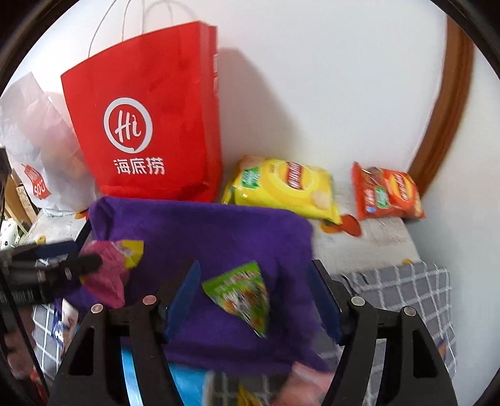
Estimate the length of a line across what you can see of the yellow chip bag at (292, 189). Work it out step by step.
Actual span: about 16.9 cm
Edge pixels: (233, 178), (334, 197)
Span in the image = sqrt((334 - 233)^2 + (197 - 178)^2) = 103 px
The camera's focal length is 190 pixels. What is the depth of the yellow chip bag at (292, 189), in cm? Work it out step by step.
Distance = focal length * actual span / span in the image = 190 * 16.9 / 103 = 31.2 cm
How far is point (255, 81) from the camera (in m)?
0.258
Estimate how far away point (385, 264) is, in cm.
24.8
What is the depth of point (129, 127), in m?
0.195
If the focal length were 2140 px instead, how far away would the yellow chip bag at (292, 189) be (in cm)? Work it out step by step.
Distance = focal length * actual span / span in the image = 2140 * 16.9 / 103 = 351.1 cm
